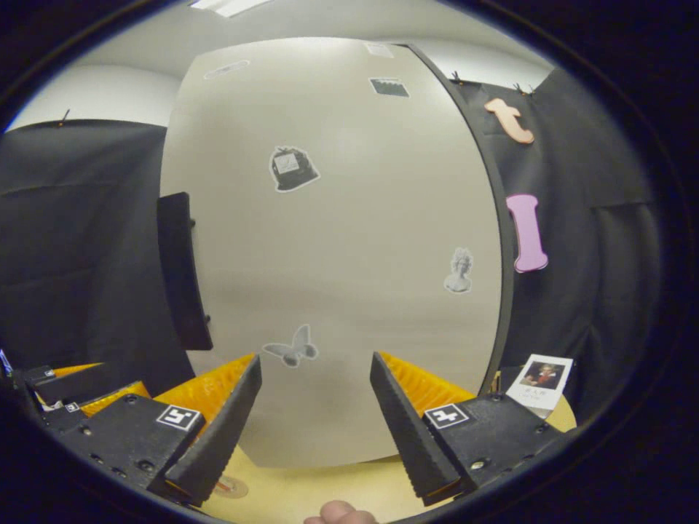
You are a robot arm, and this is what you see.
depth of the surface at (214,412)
about 6.6 cm

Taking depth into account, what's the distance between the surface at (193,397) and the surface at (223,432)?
about 2.7 cm

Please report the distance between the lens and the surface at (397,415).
about 8.7 cm

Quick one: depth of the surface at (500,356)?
about 24.0 cm

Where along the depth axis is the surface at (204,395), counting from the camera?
about 7.7 cm

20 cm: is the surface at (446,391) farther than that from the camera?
no

